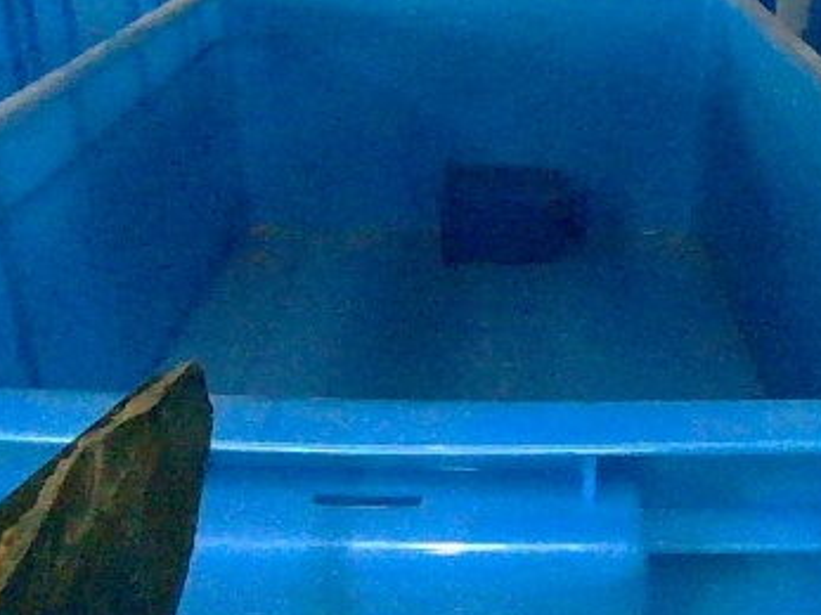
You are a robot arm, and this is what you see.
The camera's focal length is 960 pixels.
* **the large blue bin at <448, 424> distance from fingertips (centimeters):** 8
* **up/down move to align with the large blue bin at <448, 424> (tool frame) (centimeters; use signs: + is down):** 5
